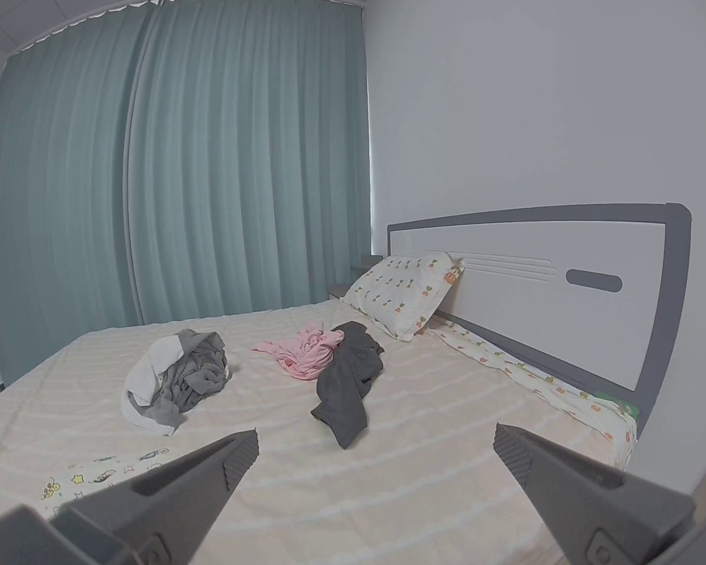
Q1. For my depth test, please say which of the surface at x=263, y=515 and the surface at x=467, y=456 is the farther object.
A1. It would be the surface at x=467, y=456.

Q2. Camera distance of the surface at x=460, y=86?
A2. 0.9 metres from the camera.

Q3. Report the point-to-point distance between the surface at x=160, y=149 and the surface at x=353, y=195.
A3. Close to 1.4 metres.

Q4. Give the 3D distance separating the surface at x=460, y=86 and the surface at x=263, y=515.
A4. Close to 1.4 metres.

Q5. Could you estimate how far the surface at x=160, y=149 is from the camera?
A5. Approximately 1.4 metres.

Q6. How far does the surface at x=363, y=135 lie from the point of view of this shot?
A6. Estimated at 1.8 metres.

